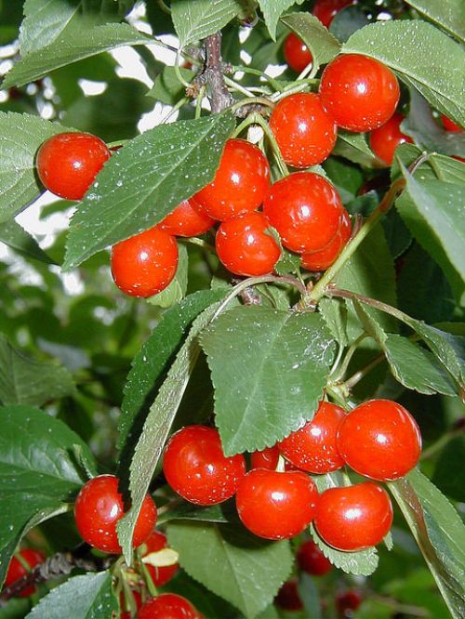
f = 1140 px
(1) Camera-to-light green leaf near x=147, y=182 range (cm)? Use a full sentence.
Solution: The photo places the light green leaf near x=147, y=182 at a depth of 26.9 centimetres.
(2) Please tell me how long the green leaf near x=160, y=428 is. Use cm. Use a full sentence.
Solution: Lengthwise, the green leaf near x=160, y=428 comes in at around 6.4 centimetres.
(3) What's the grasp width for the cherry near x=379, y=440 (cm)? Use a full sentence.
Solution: The cherry near x=379, y=440 is roughly 2.0 centimetres across.
